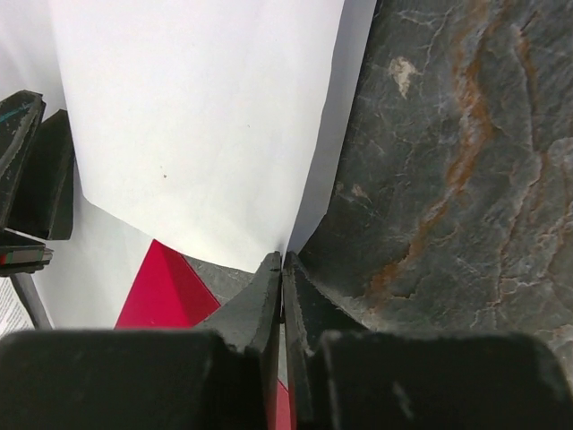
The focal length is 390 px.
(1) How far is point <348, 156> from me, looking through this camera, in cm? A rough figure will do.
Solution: 13
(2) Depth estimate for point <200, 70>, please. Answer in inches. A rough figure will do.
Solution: 6
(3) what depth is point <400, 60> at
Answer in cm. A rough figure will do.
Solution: 11
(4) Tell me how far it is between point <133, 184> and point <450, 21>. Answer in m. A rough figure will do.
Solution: 0.17
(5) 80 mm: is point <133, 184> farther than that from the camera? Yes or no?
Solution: Yes
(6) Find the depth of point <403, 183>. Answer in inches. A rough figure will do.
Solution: 5
